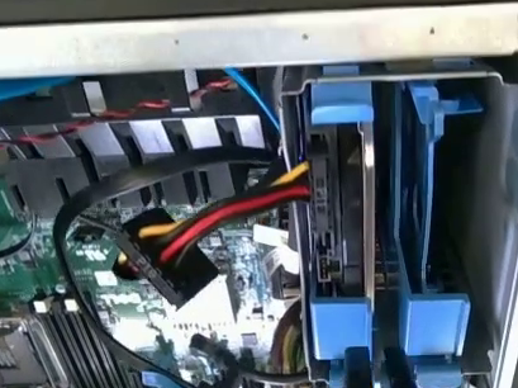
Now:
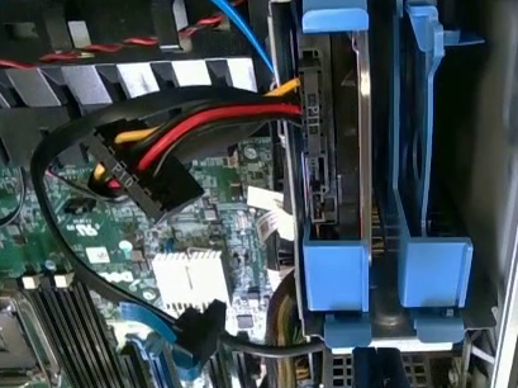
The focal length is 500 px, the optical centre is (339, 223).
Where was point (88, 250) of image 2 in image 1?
[96, 274]
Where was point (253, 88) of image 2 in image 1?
[261, 143]
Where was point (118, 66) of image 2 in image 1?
[130, 123]
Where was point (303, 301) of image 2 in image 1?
[309, 347]
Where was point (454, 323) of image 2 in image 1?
[451, 370]
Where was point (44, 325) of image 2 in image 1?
[55, 344]
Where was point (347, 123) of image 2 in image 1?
[353, 196]
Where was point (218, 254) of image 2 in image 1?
[223, 278]
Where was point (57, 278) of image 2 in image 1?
[67, 302]
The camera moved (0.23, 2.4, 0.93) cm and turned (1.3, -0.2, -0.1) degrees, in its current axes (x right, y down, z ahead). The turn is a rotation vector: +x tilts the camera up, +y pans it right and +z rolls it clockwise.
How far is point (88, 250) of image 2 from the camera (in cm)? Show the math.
Match in image 1: (96, 274)
Lens distortion: small
Corrected for the turn = (96, 274) rotated by (-1.3, 0.2, 0.1) degrees = (97, 285)
Parallax in y = 285 − 250 = 35 px
Pixels from centre = 285 − 223 = 62 px
Depth = (focal length × move down − pixels from centre × move ahead) ÷ parallax = (500 × 2.4 − 62 × 0.93) ÷ 35 = (1200 − 57.66) ÷ 35 = 1142.34 ÷ 35 = 32.6 cm
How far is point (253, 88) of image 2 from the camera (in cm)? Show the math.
Match in image 1: (261, 143)
Lens distortion: small
Corrected for the turn = (261, 143) rotated by (-1.3, 0.2, 0.1) degrees = (263, 155)
Parallax in y = 155 − 88 = 67 px
Pixels from centre = 155 − 223 = -68 px
Depth = (focal length × move down − pixels from centre × move ahead) ÷ parallax = (500 × 2.4 − (-68) × 0.93) ÷ 67 = (1200 − (-63.24)) ÷ 67 = 1263.24 ÷ 67 = 18.9 cm
